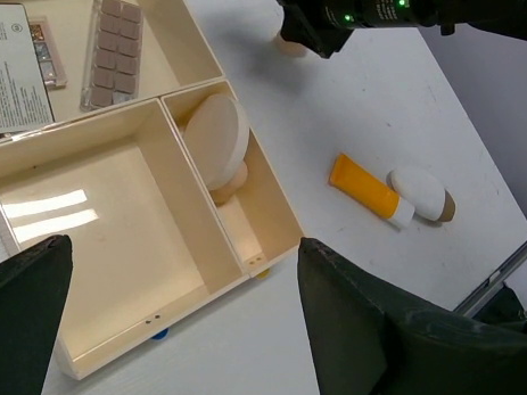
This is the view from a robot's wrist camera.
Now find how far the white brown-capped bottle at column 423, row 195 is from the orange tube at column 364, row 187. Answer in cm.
9.1 centimeters
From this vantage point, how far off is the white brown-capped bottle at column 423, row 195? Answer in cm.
55.4 centimeters
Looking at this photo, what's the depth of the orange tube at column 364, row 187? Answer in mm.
525 millimeters
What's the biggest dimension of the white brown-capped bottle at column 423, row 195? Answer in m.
0.079 meters
